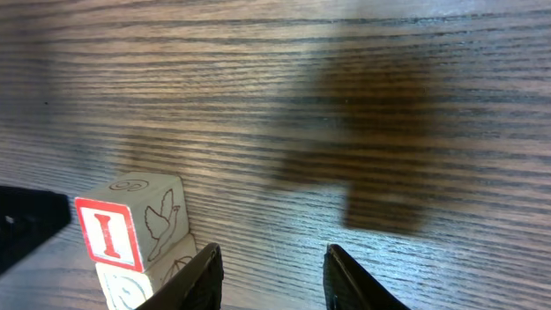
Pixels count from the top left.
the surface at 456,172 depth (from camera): 9.0 centimeters
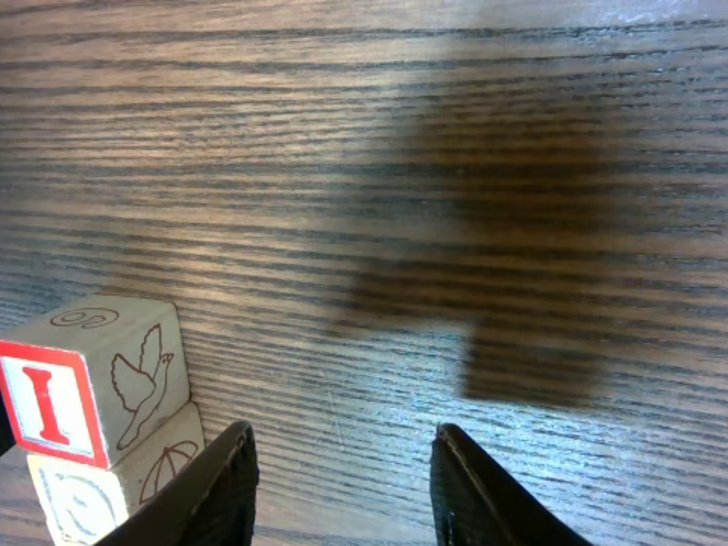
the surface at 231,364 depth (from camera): 12.7 centimeters
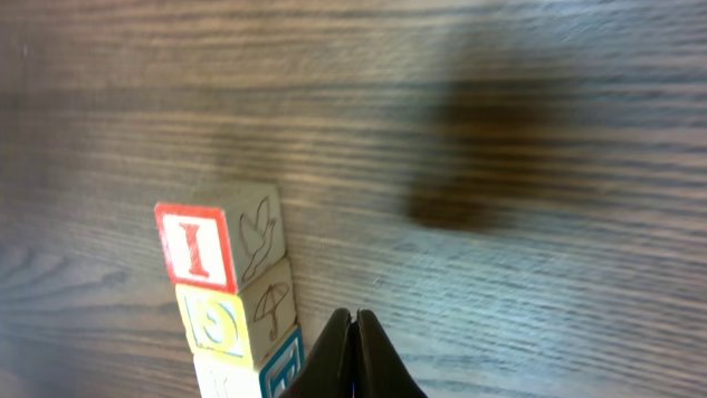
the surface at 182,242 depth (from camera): 11.9 centimeters
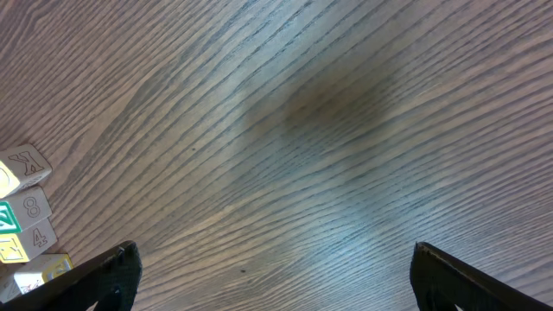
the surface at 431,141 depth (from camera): 20.2 centimeters
